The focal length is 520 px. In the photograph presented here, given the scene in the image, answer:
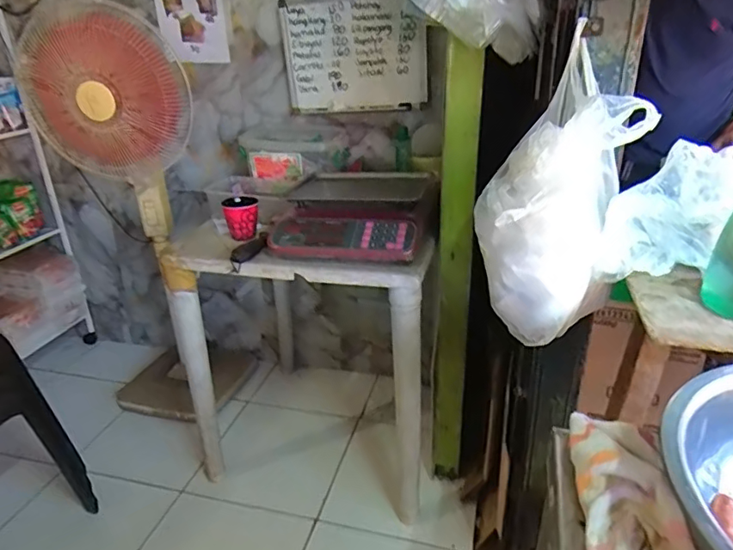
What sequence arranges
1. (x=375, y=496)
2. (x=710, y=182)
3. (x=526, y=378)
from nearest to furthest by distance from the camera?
(x=710, y=182)
(x=526, y=378)
(x=375, y=496)

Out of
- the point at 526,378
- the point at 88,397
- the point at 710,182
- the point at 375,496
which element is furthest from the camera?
the point at 88,397

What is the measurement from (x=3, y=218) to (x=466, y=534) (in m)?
1.672

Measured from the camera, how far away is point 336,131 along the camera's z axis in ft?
4.484

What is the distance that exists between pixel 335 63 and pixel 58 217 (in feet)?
3.660

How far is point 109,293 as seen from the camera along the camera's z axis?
6.321ft

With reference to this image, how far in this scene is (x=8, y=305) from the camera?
1.731 meters

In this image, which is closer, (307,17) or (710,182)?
(710,182)

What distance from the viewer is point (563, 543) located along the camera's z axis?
1.761ft

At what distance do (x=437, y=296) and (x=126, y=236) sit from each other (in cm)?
118.0

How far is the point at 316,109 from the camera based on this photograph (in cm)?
145.9

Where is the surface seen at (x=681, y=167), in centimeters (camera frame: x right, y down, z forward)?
(43.3, -14.8, 71.5)

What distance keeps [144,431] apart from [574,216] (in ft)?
4.879

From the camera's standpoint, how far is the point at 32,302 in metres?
1.718

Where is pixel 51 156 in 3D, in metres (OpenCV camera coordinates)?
(-1.033, -0.387, 1.707)

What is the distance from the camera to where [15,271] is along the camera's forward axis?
5.861 feet

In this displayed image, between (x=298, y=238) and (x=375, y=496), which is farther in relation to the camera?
(x=375, y=496)

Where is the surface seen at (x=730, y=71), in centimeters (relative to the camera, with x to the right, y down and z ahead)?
(109.2, -61.0, 156.2)

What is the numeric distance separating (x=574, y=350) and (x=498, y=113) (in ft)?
1.640

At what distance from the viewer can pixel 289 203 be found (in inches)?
44.98

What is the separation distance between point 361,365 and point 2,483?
1.089 m

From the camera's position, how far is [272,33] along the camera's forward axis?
147.9cm

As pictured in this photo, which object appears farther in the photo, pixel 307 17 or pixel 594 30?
pixel 307 17
